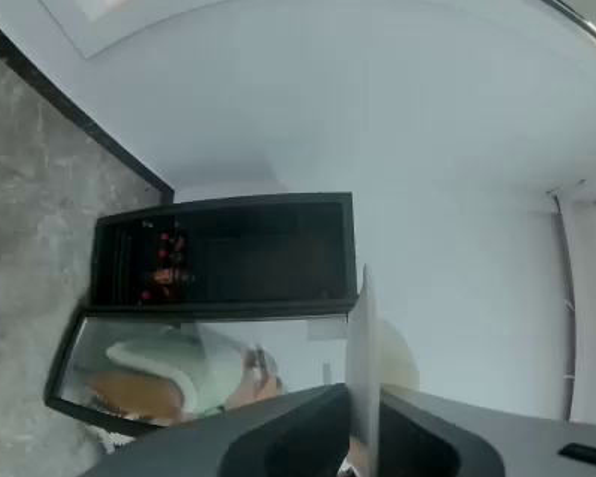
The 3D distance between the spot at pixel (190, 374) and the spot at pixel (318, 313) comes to 40.7 centimetres.
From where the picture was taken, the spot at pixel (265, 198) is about 72.8 centimetres away.
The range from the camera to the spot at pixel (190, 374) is 56.4 centimetres.
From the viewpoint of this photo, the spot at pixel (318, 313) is 57.2 centimetres away.
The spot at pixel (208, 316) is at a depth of 61.0 centimetres.
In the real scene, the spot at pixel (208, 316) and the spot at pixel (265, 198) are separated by 38.4 centimetres, point to point.
